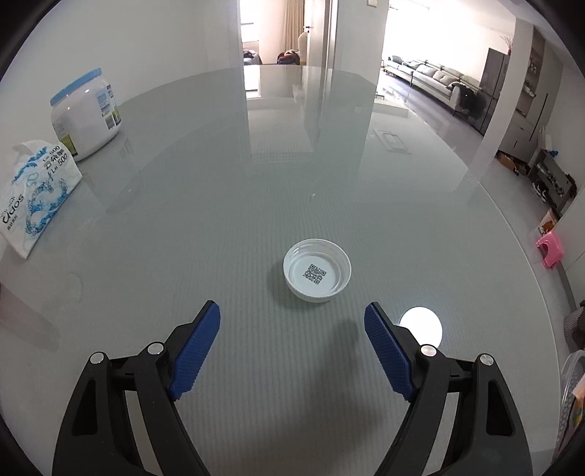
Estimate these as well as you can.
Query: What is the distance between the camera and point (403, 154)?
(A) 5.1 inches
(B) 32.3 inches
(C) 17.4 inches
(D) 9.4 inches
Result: D
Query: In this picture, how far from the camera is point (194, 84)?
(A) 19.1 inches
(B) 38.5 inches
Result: A
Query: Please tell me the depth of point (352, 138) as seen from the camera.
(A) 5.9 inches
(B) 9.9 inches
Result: B
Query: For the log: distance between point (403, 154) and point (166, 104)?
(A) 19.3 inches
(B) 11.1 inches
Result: A
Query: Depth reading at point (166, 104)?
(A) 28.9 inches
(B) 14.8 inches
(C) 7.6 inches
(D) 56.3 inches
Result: B
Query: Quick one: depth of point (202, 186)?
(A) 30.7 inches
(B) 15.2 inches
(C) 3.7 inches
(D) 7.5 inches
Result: D
